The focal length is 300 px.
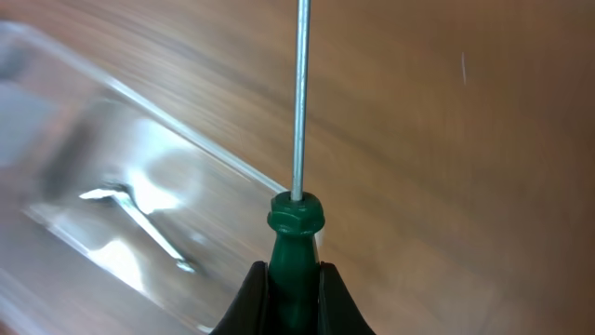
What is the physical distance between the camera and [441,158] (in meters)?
0.292

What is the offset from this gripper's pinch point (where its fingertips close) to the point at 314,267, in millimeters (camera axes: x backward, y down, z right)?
(13, -7, 6)

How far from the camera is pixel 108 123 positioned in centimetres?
32.6

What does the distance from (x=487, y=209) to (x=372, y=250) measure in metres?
0.116

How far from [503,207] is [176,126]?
13.18 inches

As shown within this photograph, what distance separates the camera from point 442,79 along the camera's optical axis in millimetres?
300

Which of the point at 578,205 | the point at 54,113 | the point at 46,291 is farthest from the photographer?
the point at 54,113

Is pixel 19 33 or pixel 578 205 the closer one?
pixel 578 205

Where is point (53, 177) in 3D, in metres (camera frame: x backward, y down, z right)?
(-0.325, 0.012, -0.263)

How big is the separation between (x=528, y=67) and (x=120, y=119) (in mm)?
423

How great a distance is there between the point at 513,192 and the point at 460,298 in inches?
4.40

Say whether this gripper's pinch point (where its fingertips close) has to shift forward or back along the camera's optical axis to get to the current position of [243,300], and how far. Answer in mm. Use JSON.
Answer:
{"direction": "back", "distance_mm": 27}

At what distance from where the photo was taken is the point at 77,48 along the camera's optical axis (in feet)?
1.116

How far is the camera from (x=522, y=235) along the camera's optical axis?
279mm

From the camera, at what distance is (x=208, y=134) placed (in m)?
0.315

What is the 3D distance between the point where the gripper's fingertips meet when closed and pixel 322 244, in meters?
0.204

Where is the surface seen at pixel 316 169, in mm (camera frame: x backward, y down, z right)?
(-301, 3, 22)

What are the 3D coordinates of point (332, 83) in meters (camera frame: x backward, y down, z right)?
(-0.309, -0.085, 0.038)

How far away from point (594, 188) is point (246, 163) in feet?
1.080

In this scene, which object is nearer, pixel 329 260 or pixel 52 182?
pixel 329 260

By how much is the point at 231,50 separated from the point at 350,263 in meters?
0.251

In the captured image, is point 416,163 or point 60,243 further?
point 60,243

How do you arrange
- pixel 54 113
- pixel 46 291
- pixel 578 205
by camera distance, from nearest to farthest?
pixel 578 205, pixel 46 291, pixel 54 113

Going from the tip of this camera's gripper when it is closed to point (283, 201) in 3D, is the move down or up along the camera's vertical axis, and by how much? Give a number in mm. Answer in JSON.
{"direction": "up", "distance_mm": 25}

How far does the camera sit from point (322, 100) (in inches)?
12.14

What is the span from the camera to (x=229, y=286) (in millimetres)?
296

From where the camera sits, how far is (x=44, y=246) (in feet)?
1.041
